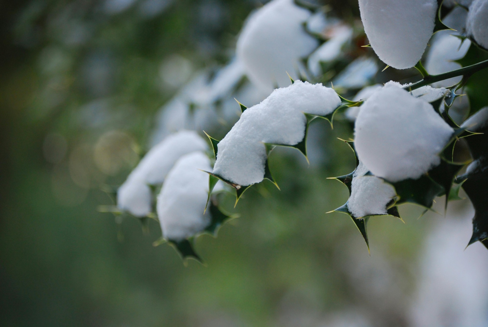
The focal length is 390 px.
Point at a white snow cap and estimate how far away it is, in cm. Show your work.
Position in the image: (270, 129)
Edge pixels: (216, 174), (323, 86)
Size in pixels = √((323 - 216)² + (174 - 86)²) = 139 px
Real size ≈ 5.0 cm
Distance from the camera = focal length × real size / size in pixels = 390 × 5.0 / 139 = 14.0 cm
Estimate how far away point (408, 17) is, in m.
0.136
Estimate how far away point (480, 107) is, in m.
0.151
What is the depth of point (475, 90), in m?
0.149
